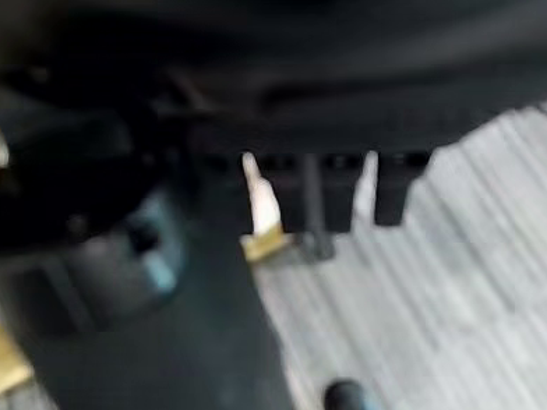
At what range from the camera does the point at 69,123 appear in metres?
0.067

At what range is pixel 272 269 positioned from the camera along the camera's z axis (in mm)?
614

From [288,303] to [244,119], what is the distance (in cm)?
55.0

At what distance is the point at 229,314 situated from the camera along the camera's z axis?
2.84 inches

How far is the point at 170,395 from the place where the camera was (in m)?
0.069

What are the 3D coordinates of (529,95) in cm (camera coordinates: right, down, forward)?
(3.7, -1.6, 5.9)

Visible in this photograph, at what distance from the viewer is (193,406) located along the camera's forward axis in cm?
7.1

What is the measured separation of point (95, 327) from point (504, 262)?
23.51 inches

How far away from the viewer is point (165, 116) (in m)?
0.066

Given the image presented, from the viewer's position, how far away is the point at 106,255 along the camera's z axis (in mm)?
59

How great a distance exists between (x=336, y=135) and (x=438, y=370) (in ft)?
1.800

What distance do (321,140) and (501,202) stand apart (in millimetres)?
599

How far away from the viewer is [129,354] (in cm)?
6.6

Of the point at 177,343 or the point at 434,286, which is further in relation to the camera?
the point at 434,286

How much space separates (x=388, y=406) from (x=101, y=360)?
539 millimetres

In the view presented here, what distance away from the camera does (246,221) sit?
0.083 metres

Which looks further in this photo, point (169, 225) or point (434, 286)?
point (434, 286)

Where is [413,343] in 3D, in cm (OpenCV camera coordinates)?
(18.7, 18.5, 53.8)

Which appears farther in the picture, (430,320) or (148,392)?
(430,320)

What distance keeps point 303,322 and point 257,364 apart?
0.523m

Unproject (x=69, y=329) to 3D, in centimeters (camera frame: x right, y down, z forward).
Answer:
(-2.9, 1.8, 6.6)
